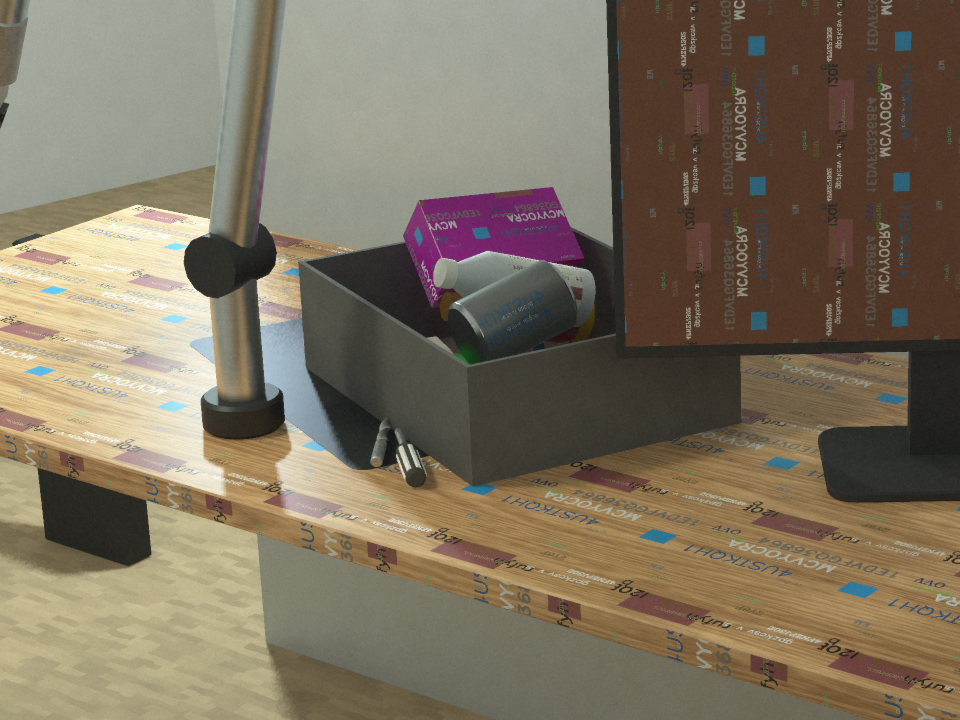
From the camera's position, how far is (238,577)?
155.80 inches

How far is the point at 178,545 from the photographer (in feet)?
13.409

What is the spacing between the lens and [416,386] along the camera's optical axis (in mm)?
2443

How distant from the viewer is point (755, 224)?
228.9cm

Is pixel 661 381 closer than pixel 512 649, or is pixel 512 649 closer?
pixel 661 381

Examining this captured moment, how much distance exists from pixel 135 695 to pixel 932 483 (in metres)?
1.619

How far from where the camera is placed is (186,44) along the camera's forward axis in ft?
20.384

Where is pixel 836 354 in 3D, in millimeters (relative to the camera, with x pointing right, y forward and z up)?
(380, 2670, 6)

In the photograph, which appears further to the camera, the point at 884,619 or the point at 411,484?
the point at 411,484

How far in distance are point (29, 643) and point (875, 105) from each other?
1.951 meters

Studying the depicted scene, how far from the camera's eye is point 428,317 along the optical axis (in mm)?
2752

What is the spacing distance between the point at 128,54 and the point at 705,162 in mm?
4032

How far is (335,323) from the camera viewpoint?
2603 millimetres

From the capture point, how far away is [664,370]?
2.431 metres

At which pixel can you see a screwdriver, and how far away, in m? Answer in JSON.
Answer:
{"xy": [409, 461], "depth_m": 2.381}

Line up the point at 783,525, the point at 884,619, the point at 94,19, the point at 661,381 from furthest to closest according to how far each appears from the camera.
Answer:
the point at 94,19
the point at 661,381
the point at 783,525
the point at 884,619

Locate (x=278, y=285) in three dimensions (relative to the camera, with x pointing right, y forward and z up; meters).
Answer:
(-0.240, 2.986, 0.089)

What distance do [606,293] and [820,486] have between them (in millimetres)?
440
